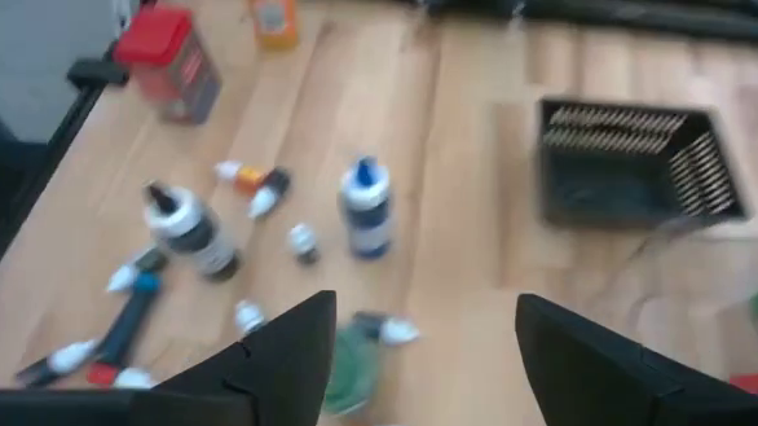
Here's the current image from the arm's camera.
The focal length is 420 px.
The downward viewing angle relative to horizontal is 62 degrees.
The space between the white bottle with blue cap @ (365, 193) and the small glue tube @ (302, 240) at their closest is 2.6 cm.
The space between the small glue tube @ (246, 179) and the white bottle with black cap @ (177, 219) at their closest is 5.6 cm.
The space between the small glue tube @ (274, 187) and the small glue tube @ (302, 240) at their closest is 4.8 cm.
